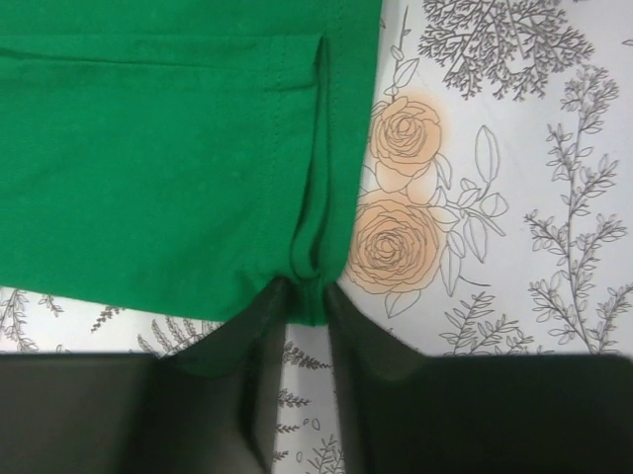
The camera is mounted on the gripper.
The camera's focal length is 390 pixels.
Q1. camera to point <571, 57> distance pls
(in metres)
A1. It's about 0.13 metres away.

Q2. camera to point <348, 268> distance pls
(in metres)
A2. It's about 0.15 metres away.

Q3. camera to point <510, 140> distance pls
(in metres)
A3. It's about 0.14 metres away.

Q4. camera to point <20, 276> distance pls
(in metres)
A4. It's about 0.16 metres away.

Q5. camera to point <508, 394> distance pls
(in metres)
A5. It's about 0.03 metres away.

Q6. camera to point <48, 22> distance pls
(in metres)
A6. It's about 0.15 metres away.

